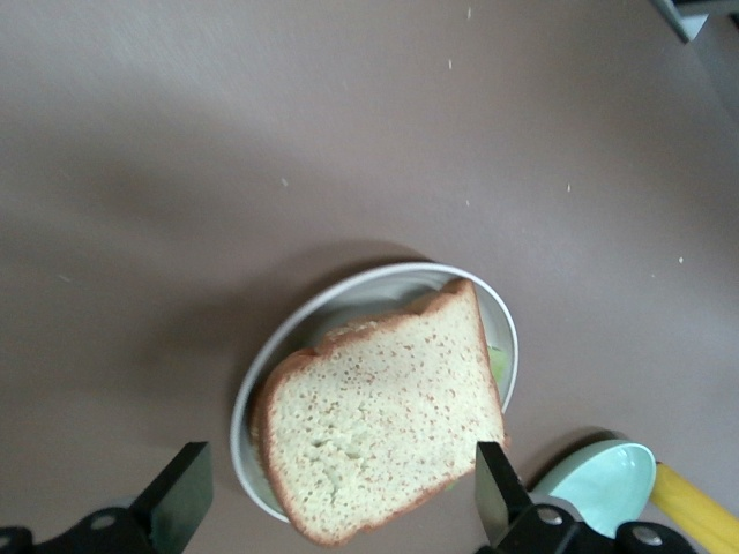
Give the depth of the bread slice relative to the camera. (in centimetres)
25.9
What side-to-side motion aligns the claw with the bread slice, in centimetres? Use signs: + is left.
-1.2
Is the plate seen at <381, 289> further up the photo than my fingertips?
yes
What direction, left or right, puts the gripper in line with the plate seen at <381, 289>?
right
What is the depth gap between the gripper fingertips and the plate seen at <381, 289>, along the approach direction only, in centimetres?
11.0
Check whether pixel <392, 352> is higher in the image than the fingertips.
yes
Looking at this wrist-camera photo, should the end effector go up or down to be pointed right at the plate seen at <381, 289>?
up
